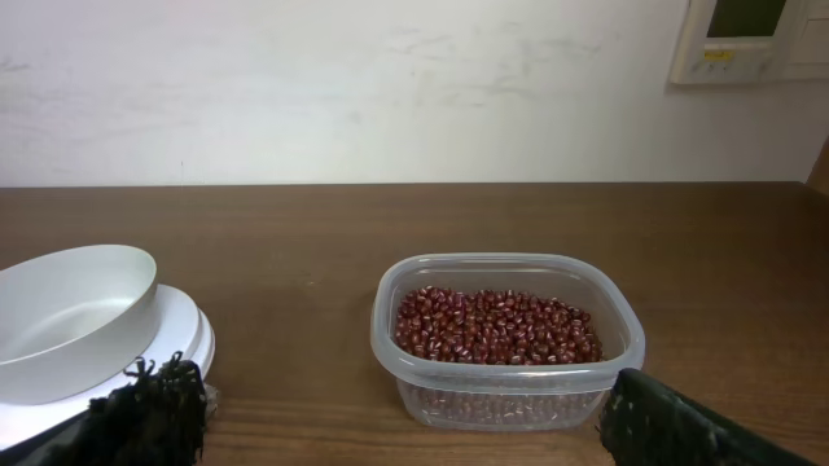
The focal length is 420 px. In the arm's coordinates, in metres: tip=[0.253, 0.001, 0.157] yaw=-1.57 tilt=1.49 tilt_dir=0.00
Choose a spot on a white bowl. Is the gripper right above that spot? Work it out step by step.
White bowl: pixel (79, 312)
Where the gripper would land: below the picture
Offset right in the picture ≈ -0.257 m
Offset up in the picture ≈ 0.179 m
Picture right, in the arm's axes = (cos(yaw), sin(yaw)) = (cos(-1.57), sin(-1.57)) = (0.001, -1.000)
Picture up, in the arm's axes = (-sin(yaw), cos(yaw)) = (1.000, 0.001)
Move = offset right × picture right + offset up × picture up = -0.257 × (0.001, -1.000) + 0.179 × (1.000, 0.001) = (0.179, 0.257) m
Goal = tip + move = (0.253, 0.001) + (0.179, 0.257) = (0.432, 0.258) m
Distance to move = √(0.179² + 0.257²) = 0.313 m
Lined up (within 0.02 m)? 0.313 ≥ 0.02, so no
